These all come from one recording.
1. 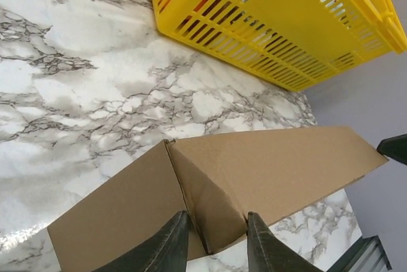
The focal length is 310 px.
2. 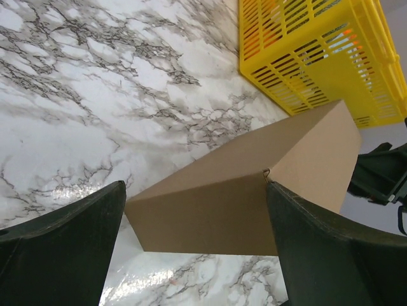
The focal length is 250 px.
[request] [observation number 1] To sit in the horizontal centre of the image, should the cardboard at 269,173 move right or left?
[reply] left
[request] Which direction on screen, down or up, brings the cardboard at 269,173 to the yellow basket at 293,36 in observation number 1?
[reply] up
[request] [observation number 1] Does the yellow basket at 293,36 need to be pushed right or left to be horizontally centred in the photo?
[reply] left
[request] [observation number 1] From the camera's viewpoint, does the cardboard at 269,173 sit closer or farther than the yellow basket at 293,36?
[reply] closer
